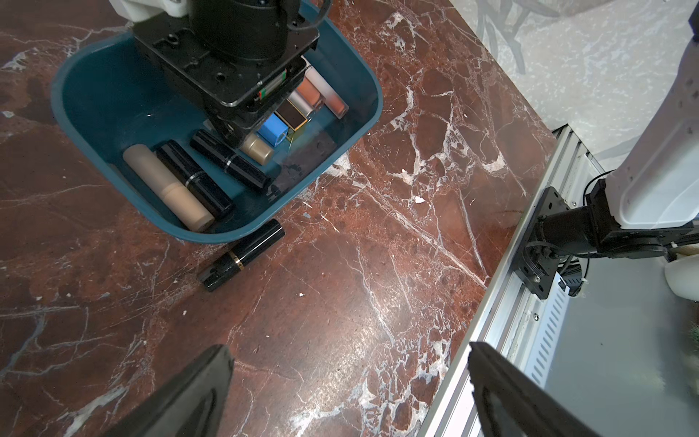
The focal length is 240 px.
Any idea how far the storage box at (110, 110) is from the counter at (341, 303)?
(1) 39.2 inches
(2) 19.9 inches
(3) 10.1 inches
(3)
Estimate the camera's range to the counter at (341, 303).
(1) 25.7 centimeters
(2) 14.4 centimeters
(1)
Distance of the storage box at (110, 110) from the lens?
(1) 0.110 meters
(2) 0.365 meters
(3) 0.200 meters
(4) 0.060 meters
(3)
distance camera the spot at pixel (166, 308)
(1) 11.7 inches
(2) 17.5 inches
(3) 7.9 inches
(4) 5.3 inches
(3)
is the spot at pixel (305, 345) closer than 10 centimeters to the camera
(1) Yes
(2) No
(2)
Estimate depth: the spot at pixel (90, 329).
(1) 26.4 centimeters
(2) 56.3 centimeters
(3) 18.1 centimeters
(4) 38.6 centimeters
(3)
